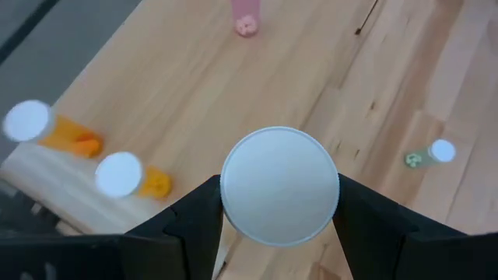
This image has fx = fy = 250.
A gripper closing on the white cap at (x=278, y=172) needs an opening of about 4.5 cm.
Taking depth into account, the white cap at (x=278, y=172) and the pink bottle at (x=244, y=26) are 18.1 cm apart.
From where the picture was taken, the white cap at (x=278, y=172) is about 9.6 cm away.
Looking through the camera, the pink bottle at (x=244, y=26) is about 23.2 cm away.
